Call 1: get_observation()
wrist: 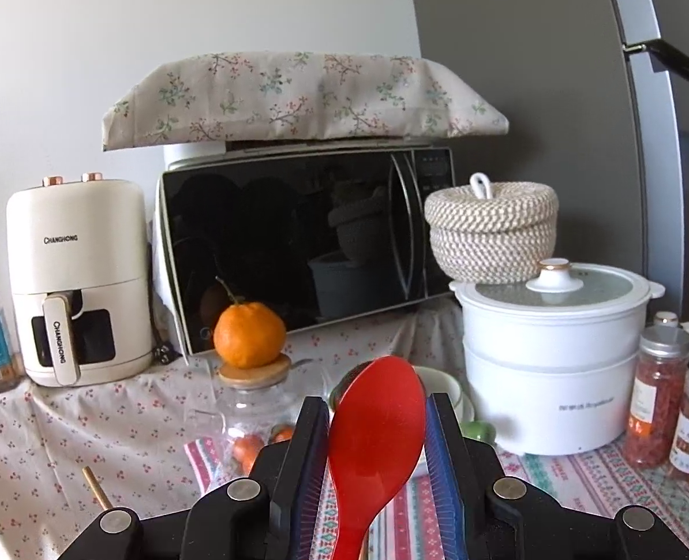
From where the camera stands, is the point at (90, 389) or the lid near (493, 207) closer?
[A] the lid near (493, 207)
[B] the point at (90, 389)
A
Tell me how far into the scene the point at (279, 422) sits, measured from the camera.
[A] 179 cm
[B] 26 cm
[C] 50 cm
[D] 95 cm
C
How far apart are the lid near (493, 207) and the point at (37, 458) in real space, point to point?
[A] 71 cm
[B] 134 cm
A
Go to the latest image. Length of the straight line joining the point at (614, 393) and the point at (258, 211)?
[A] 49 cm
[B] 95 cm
A
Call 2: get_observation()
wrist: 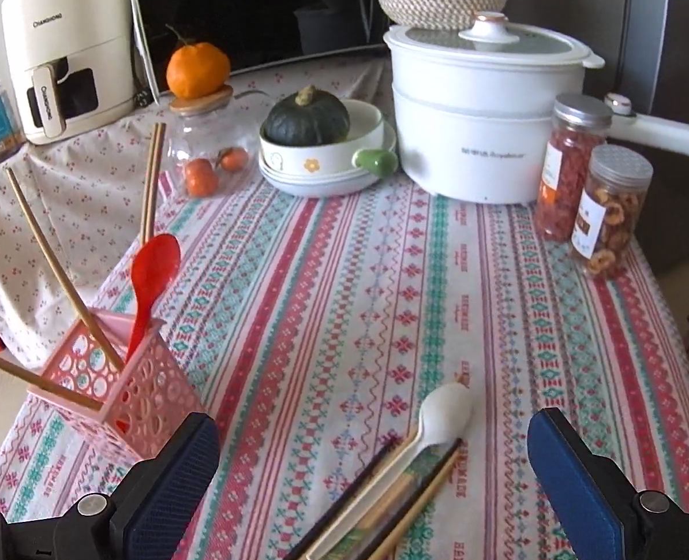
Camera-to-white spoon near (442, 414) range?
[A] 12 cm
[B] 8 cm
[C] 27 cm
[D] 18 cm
C
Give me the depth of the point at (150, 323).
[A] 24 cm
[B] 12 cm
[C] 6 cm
A
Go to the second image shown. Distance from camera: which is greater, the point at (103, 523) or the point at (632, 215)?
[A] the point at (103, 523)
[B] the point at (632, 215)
B
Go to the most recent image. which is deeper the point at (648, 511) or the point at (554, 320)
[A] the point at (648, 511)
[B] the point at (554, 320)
B
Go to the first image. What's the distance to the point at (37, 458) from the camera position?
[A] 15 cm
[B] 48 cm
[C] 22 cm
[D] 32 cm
B
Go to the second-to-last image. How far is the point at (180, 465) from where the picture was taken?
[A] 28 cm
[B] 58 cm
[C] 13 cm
B
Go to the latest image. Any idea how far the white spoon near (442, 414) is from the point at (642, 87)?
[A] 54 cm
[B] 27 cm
A
